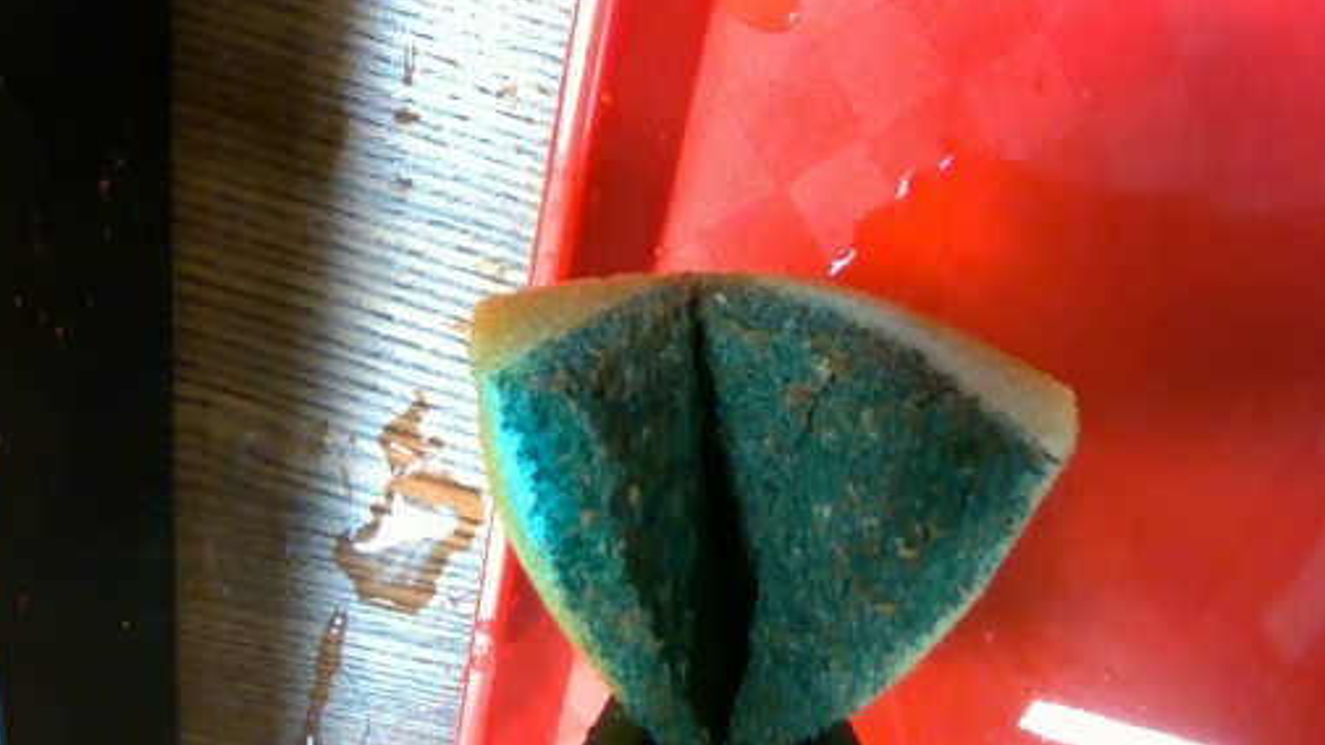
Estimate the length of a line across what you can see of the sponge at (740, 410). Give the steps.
Physical size ~ 4.1 cm
Edges: (639, 277), (923, 651)
Size in the image = sqrt((923 - 639)**2 + (651 - 277)**2) = 470 px
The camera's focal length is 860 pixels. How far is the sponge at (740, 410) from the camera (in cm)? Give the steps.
Distance from the camera = focal length * physical size / size in the image = 860 * 4.1 / 470 = 7.5 cm
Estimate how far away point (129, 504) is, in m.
0.125
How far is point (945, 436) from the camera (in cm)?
6.7
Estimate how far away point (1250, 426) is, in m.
0.123
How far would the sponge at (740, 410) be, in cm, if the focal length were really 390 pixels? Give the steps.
Distance from the camera = focal length * physical size / size in the image = 390 * 4.1 / 470 = 3.4 cm
